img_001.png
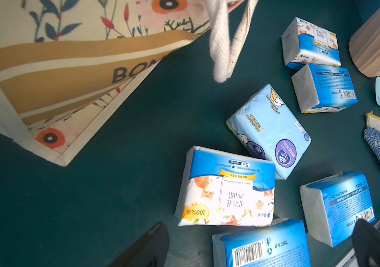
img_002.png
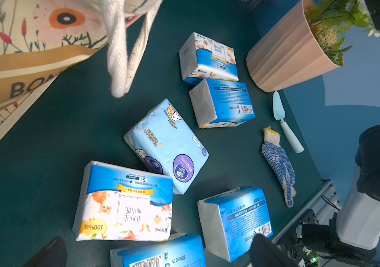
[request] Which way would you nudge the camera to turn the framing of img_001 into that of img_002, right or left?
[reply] right
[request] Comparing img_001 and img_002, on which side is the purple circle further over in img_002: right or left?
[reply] left
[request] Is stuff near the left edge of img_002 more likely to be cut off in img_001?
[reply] no
